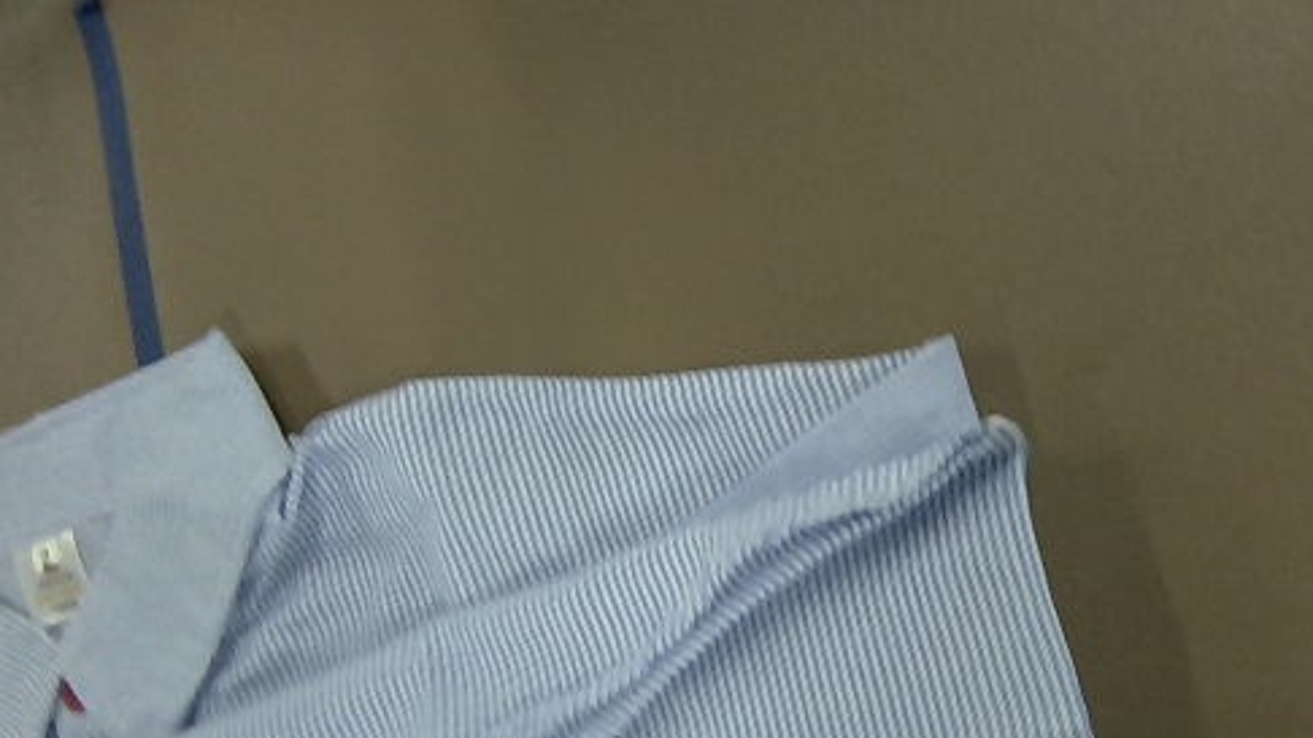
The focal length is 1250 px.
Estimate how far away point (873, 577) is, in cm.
28.6
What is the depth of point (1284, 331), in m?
0.27
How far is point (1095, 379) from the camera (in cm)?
27.8
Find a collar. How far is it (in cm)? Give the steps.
Pixel: (179, 452)
Opposite edges: (28, 422), (168, 733)
Size in the image = √((168 - 28)² + (733 - 422)²) = 341 px
Physical size ≈ 10.2 cm
Distance = focal length · physical size / size in the image = 1250 · 10.2 / 341 = 37.4 cm
